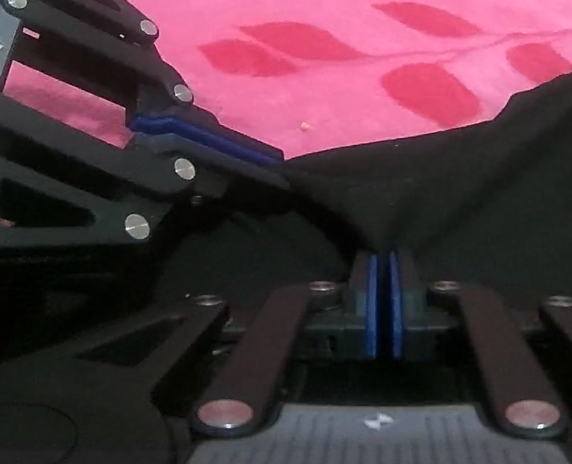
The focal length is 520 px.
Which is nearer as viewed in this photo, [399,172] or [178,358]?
[178,358]

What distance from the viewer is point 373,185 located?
0.18 m

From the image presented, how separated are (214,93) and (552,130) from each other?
0.15 metres

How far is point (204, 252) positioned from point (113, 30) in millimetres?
77

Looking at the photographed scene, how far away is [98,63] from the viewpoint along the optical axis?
0.15 m

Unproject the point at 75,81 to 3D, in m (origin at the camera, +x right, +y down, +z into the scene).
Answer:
(-0.071, -0.046, 0.157)

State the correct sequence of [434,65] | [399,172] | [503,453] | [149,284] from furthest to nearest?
[434,65], [399,172], [149,284], [503,453]

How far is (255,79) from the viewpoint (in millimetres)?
232

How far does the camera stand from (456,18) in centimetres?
28.5

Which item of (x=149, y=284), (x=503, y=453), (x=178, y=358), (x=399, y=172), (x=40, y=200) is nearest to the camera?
(x=503, y=453)

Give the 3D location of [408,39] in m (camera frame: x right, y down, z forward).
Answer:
(0.066, -0.105, 0.266)

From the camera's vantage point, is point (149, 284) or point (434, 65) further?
point (434, 65)

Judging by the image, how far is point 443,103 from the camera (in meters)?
0.24

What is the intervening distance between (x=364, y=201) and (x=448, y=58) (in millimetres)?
133

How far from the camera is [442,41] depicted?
0.27 meters

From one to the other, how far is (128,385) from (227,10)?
0.793 feet

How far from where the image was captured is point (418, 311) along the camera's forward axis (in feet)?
0.32

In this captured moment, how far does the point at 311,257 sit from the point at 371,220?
0.02m

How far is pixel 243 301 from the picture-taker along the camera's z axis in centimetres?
14.9

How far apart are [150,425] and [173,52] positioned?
0.21m

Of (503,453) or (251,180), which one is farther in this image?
(251,180)

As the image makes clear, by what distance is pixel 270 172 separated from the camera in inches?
6.63

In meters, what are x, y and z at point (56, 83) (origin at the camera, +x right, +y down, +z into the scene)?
(-0.107, -0.062, 0.215)
